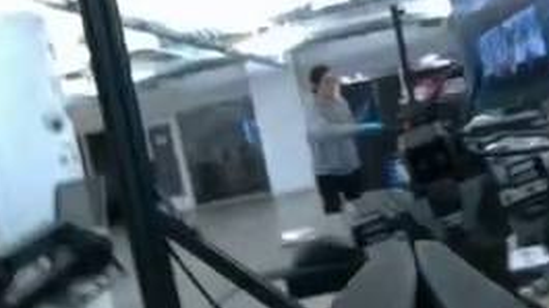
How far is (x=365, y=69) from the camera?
4584 mm

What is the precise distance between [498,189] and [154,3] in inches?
172.13

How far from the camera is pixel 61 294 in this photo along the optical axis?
95.2 cm

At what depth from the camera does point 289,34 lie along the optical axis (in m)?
4.61

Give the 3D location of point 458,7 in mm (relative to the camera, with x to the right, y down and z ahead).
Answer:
(398, -317, 1415)

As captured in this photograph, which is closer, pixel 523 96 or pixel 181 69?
pixel 523 96

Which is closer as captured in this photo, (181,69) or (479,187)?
(479,187)

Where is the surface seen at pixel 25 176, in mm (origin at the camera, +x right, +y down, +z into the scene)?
(-1347, 125, 3858)

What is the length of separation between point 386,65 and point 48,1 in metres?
2.18

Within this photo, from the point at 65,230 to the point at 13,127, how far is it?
312.0 cm

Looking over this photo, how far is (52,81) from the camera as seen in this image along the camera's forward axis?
4073mm

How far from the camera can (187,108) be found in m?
4.64

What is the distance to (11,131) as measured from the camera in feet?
12.70

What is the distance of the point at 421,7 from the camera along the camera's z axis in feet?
14.86

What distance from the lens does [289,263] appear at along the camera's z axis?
46.37 inches

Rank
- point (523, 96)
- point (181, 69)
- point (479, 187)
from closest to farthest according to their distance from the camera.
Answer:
point (479, 187) < point (523, 96) < point (181, 69)

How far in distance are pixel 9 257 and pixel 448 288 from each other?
91.1cm

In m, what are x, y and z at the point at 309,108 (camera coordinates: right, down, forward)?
(0.249, -0.308, 4.560)

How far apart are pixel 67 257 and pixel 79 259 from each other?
0.02 metres

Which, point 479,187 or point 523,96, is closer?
point 479,187

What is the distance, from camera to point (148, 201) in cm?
80.0

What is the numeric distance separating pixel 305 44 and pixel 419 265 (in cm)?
455.8

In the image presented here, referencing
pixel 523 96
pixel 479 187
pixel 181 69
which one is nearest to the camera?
pixel 479 187
